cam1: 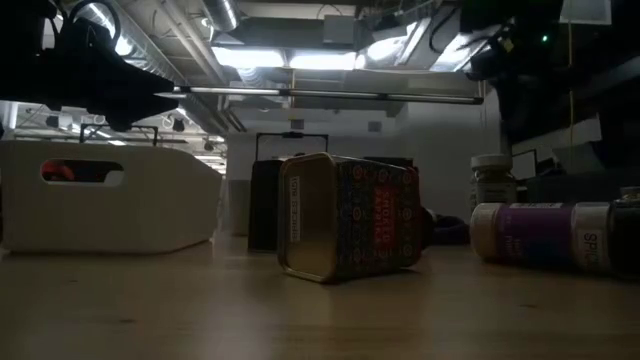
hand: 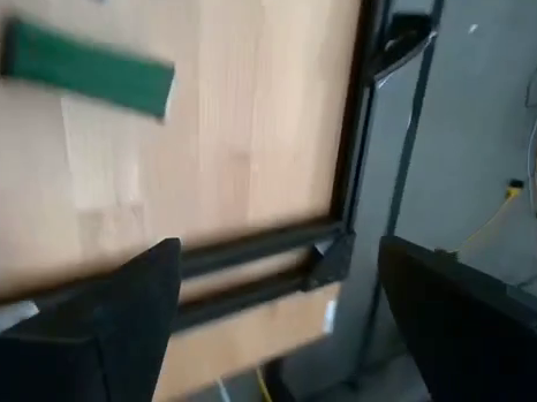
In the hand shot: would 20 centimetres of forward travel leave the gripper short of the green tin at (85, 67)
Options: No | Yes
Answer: No
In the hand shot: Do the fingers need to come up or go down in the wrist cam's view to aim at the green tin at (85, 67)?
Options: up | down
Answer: up
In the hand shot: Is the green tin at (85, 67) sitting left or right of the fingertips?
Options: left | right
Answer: left
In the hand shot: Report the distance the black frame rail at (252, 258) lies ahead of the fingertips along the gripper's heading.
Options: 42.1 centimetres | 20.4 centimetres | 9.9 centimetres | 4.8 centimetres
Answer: 20.4 centimetres
